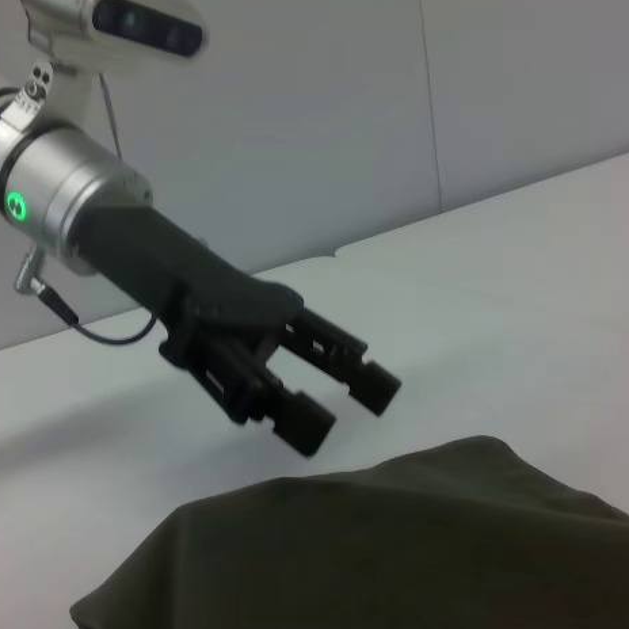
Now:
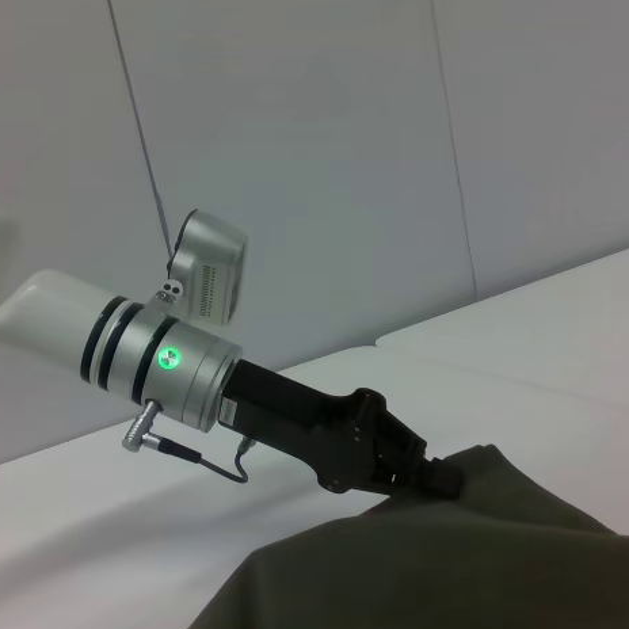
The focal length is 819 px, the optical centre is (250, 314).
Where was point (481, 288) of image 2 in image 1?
[447, 199]
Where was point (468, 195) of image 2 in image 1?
[437, 100]
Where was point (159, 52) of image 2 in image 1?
out of view
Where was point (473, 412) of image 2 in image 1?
[432, 322]
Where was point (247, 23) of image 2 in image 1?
out of view
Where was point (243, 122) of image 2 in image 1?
[201, 9]
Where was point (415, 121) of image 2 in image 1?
[386, 16]
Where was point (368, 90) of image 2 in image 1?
out of view
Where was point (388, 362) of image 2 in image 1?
[347, 272]
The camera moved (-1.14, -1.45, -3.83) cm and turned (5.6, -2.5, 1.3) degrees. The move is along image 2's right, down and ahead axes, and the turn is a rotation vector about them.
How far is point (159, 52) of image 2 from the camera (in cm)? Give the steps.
Same point in image 1: out of view, so can't triangulate
Estimated depth ≈ 87.1 cm
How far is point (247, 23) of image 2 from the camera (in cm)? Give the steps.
Same point in image 1: out of view, so can't triangulate
Estimated depth ≈ 90.6 cm
